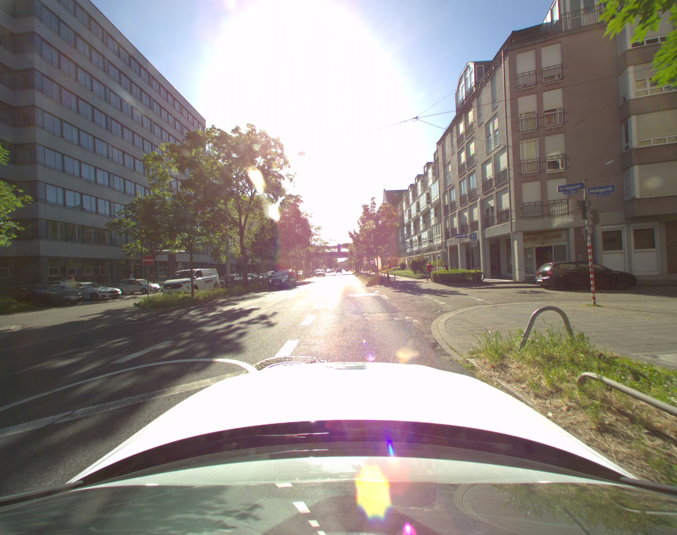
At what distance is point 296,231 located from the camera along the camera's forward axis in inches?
1687

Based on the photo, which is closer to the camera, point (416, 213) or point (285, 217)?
point (285, 217)

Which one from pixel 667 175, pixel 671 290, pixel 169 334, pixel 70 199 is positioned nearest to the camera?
pixel 169 334

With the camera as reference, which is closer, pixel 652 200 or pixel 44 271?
pixel 652 200

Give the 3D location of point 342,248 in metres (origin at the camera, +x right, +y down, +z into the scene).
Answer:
(-0.27, -5.21, 76.82)

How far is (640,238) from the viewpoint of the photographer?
15.1 meters

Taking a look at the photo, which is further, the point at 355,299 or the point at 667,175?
the point at 667,175

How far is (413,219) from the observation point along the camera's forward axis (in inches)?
1752

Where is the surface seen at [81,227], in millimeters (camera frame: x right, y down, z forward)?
(-30668, -4459, 29670)

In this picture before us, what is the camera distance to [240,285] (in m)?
22.3

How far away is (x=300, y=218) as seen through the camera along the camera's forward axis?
130ft

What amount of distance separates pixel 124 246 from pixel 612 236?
143ft

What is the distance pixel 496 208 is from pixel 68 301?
30.7 m

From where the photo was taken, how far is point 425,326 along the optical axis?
6.28 meters

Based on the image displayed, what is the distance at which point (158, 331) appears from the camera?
691 cm

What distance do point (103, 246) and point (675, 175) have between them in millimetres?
51837

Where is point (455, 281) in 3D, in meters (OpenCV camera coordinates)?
(7.82, 1.04, 17.61)

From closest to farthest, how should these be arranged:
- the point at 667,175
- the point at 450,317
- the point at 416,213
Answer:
the point at 450,317 → the point at 667,175 → the point at 416,213

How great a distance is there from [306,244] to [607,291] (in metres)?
34.4

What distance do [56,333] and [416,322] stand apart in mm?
10502

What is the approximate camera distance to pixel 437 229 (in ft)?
109

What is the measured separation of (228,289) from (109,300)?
32.6ft

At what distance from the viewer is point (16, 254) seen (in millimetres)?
25288
